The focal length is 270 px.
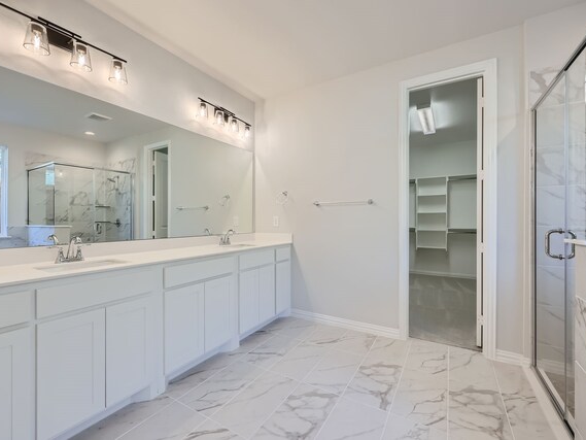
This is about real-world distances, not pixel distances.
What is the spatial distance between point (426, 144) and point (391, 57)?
333 centimetres

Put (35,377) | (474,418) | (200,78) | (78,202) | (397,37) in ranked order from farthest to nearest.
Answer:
(200,78), (397,37), (78,202), (474,418), (35,377)

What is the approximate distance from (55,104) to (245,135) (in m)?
1.85

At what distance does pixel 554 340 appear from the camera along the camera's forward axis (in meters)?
1.77

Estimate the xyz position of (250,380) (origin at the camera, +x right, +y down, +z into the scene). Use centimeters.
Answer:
(-30, 112, 190)

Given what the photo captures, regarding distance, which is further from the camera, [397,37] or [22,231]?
[397,37]

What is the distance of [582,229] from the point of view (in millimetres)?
1706

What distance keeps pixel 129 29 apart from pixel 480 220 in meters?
3.24

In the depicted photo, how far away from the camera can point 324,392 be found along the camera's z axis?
1781mm

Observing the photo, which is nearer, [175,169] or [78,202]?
[78,202]

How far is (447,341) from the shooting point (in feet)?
8.28

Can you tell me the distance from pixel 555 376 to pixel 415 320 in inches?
53.9

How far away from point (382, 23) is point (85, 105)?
223 cm

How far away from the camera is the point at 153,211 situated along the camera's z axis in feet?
7.47

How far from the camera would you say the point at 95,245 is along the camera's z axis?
6.13 feet

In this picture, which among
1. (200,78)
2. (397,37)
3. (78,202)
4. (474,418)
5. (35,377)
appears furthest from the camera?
(200,78)

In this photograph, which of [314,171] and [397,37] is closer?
[397,37]

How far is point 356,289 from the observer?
2.79m

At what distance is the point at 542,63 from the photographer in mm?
2041

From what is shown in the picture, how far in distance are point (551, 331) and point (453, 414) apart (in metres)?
0.89

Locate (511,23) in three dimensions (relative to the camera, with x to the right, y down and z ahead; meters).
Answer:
(1.66, -1.50, 2.11)

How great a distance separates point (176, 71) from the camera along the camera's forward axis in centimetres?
247

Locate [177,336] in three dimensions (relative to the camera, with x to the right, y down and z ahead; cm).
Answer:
(-77, 78, 181)
